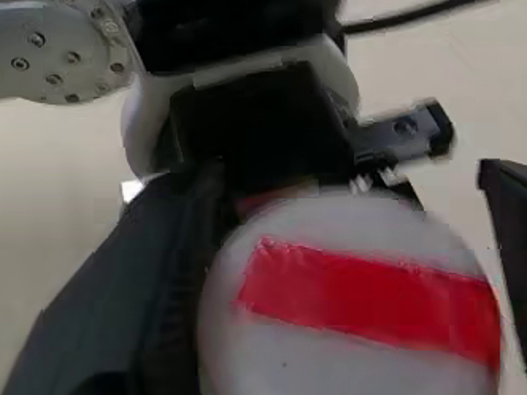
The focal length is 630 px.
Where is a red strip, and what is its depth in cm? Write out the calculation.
Pixel: (400, 305)
Endpoints: (246, 269), (498, 327)
Span in pixels = √((498 − 246)² + (327 − 269)²) = 259 px
Physical span ≈ 3.3 cm
Depth = focal length × physical span ÷ span in pixels = 630 × 3.3 ÷ 259 = 8.0 cm
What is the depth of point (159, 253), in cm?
7.4
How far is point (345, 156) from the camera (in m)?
0.141
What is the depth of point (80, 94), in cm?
23.6
